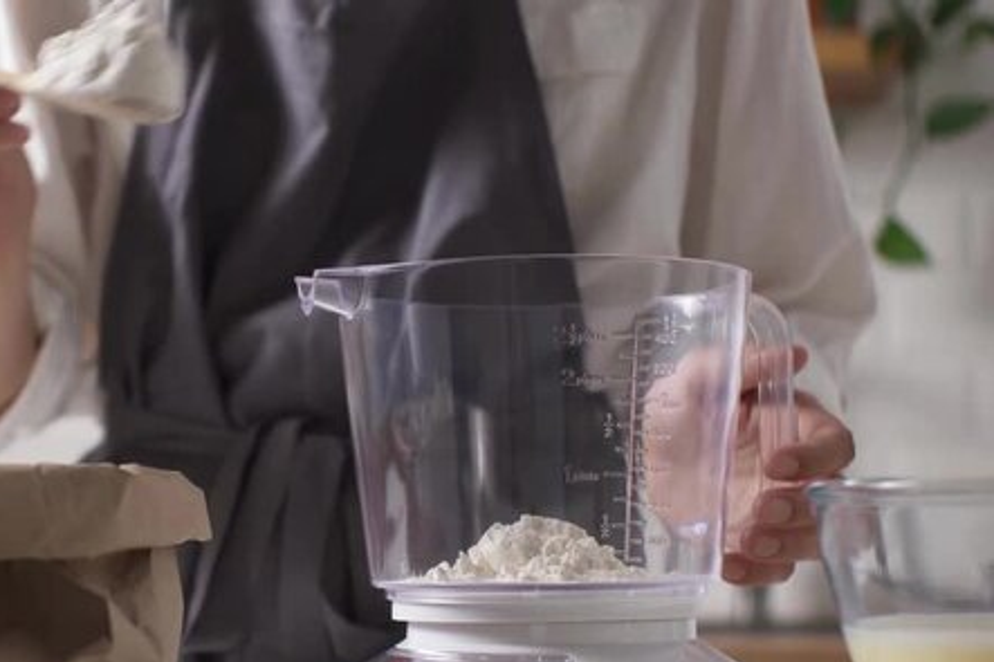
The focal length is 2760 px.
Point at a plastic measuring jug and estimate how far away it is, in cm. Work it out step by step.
Location: (553, 405)
Opposite edges: (351, 405), (790, 405)
Size in the image = 790 - 351 = 439 px
True size ≈ 18.6 cm
Distance = focal length · true size / size in the image = 2760 · 18.6 / 439 = 116.9 cm
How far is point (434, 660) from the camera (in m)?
1.137
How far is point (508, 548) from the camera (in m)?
1.154
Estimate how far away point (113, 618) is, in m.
0.999
